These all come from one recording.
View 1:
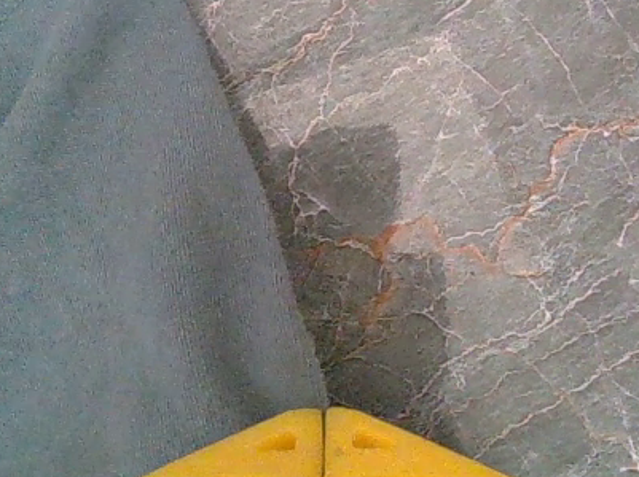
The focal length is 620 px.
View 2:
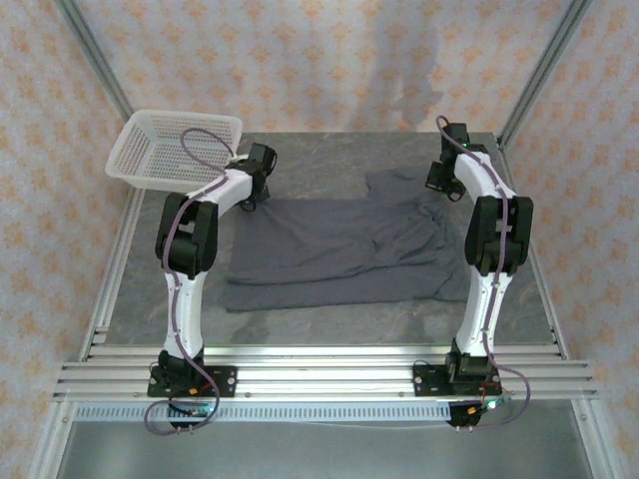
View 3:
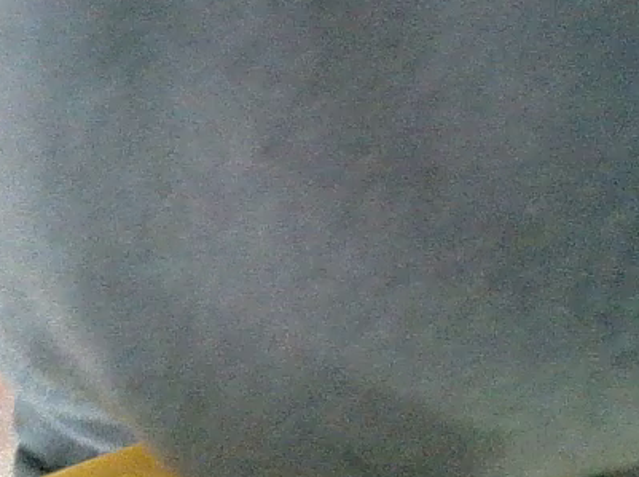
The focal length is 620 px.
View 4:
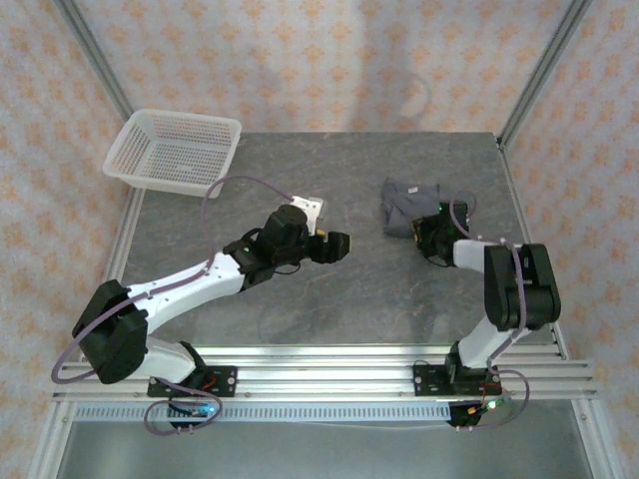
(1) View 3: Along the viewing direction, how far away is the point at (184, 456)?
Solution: 63 mm.
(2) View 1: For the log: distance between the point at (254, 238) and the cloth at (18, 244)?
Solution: 55 mm.
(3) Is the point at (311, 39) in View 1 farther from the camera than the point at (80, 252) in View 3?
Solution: Yes.
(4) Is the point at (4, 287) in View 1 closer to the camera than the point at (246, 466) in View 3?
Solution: No.
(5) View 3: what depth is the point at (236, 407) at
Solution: 58 mm.
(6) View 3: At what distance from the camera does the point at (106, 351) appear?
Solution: 60 mm.
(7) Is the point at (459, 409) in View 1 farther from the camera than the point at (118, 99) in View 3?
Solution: Yes.
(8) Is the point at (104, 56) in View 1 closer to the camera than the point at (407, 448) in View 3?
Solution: No.
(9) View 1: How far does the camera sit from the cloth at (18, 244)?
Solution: 145 mm.
